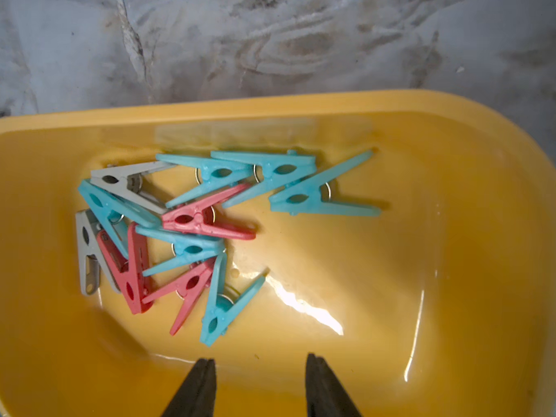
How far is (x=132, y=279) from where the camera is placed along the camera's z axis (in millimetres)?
167

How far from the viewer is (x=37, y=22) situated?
0.560 ft

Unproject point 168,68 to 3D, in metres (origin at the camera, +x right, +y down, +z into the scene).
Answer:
(-0.065, -0.077, 0.160)

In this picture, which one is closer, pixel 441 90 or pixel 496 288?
pixel 496 288

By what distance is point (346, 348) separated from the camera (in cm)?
16.5

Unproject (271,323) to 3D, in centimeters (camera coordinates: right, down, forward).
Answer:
(-0.4, 6.7, 17.0)

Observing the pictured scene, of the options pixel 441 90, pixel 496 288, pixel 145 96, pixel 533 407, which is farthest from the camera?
pixel 145 96

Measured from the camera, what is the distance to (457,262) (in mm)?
139

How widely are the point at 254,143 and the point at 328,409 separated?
11.1 cm

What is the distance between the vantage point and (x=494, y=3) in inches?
5.13

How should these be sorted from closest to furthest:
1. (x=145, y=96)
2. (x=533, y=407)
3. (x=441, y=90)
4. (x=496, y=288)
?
(x=533, y=407) → (x=496, y=288) → (x=441, y=90) → (x=145, y=96)

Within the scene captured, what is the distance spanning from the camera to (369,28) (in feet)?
0.46

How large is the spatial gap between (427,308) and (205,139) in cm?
14.3

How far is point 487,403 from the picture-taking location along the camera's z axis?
11.5 cm

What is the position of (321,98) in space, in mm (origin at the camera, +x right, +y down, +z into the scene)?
(14, -32, 90)

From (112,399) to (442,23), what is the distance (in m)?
0.27

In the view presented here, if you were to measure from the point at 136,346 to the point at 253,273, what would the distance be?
0.11 meters

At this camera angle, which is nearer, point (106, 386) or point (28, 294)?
point (28, 294)

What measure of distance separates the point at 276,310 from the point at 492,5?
0.578ft

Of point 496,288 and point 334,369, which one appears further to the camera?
point 334,369

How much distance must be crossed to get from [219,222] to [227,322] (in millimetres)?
57

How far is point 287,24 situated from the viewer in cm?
14.6

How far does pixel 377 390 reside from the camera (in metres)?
0.17
